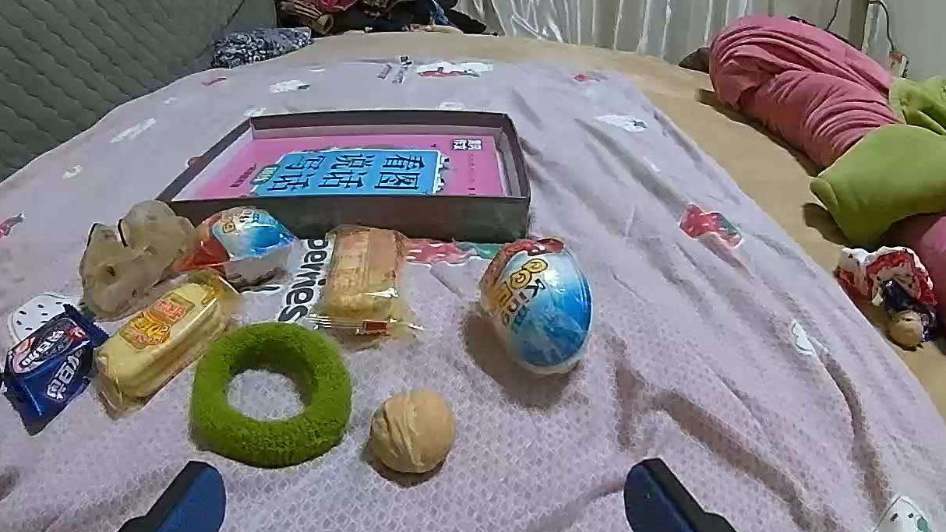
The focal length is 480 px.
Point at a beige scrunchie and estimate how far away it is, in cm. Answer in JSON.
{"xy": [132, 253], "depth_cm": 27.0}
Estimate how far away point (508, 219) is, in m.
0.334
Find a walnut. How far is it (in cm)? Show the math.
Position in the image: (412, 430)
Opposite edges: (371, 431), (455, 431)
Size in pixels = 455 - 371 = 84 px
Actual size ~ 3.2 cm
Distance = focal length * actual size / size in pixels = 480 * 3.2 / 84 = 18.3 cm
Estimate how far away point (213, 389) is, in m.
0.192
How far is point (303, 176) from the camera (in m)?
0.433
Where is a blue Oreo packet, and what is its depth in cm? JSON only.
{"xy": [50, 374], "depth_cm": 19.8}
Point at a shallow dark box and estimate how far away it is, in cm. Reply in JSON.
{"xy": [431, 215], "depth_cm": 33.7}
